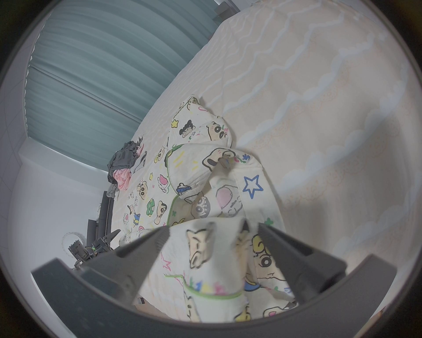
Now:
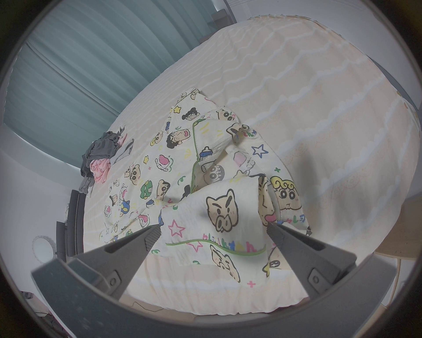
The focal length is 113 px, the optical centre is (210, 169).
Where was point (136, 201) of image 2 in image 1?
[143, 216]
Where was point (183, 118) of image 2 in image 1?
[180, 133]
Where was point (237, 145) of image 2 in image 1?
[228, 172]
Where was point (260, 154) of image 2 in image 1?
[252, 191]
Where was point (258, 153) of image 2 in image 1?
[249, 190]
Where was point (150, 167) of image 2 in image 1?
[153, 185]
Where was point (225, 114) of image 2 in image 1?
[217, 129]
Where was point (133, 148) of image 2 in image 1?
[145, 161]
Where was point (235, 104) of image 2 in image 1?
[232, 112]
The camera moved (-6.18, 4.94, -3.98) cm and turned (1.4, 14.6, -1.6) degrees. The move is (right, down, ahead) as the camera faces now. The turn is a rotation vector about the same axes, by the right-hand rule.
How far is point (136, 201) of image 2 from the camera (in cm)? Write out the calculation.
In image 1: (143, 216)
Lens distortion: too large to triangulate
Depth ≈ 25.4 cm
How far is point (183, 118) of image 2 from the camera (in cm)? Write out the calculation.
In image 1: (180, 133)
Lens distortion: small
Without the rotation = (180, 133) rotated by (-1.4, -14.6, 1.6) degrees = (148, 131)
Shift in x = 148 − 183 = -35 px
Pixels from centre = 148 − 210 = -62 px
Depth = (focal length × move right − pixels from centre × move ahead) / shift = (113 × (-6.18) − (-62) × (-3.98)) / (-35) = (-698.34 − 246.76) / (-35) = -945.1 / (-35) = 27.0 cm
